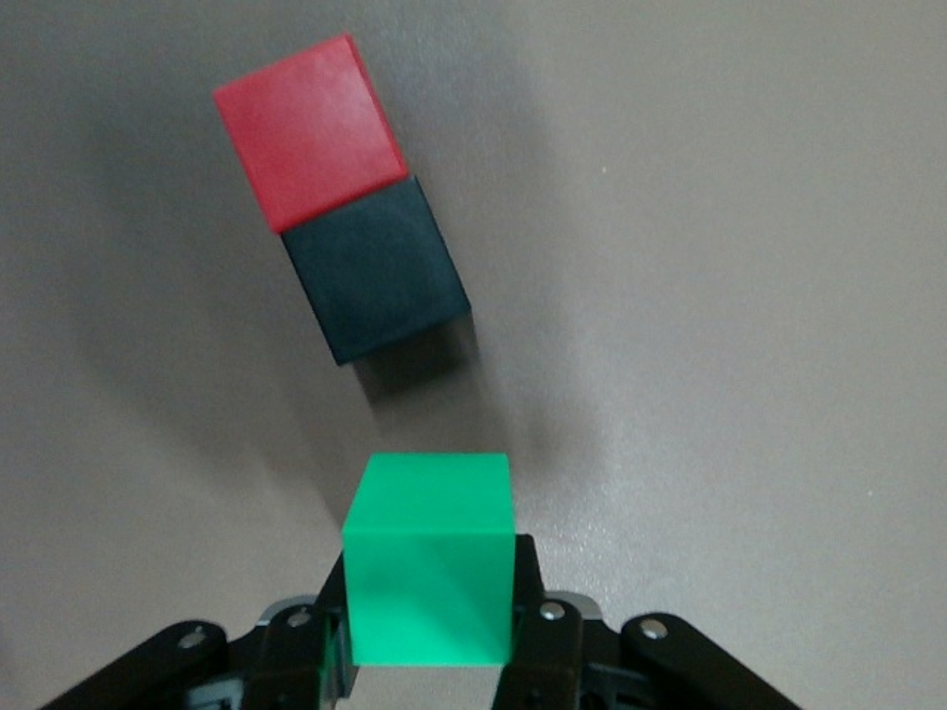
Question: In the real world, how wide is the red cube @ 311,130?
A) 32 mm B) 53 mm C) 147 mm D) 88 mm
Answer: A

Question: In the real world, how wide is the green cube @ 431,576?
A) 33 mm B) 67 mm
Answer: A

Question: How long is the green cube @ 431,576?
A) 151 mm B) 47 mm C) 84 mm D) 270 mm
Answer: B

